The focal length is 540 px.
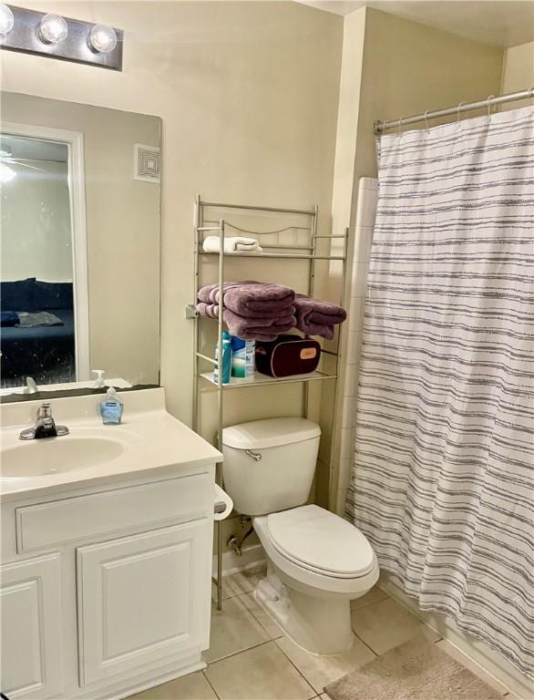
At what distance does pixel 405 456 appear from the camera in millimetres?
2154

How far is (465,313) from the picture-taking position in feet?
6.09

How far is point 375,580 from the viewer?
1.86 m

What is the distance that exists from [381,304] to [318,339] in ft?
1.15

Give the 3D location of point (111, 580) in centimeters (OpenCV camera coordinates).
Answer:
(-46, 68, 158)

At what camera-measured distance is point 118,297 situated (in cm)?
193

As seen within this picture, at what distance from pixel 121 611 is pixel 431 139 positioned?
1.91 metres

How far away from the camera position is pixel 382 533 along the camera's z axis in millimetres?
2275

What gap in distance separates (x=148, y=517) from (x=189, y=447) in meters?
0.24

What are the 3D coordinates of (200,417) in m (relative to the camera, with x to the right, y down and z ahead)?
(-0.27, 0.28, 2.18)

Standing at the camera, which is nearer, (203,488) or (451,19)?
(203,488)

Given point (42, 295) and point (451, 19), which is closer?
point (42, 295)

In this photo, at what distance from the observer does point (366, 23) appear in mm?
2080

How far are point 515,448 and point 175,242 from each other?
1374mm

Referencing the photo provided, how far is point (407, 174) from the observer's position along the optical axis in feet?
6.77

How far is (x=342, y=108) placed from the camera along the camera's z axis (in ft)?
7.33

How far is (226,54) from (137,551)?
1.75m

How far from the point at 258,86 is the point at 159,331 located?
102 centimetres

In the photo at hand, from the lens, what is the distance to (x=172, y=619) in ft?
5.63

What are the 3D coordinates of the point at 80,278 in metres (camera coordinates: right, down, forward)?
(-0.64, -0.25, 1.84)

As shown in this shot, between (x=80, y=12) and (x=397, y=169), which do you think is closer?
(x=80, y=12)
